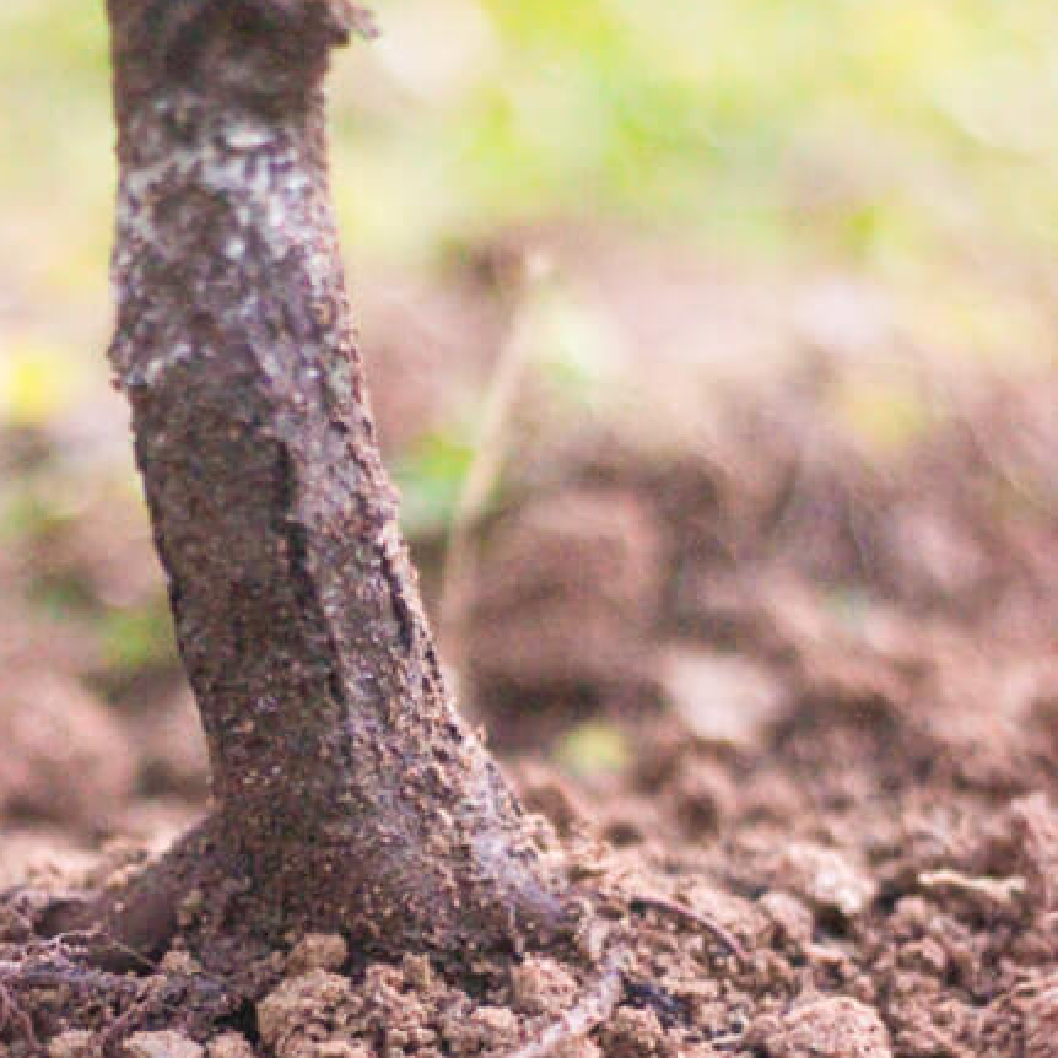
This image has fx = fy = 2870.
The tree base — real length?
Approx. 10.3 cm.

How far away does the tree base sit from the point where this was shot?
Approx. 53.7 cm.

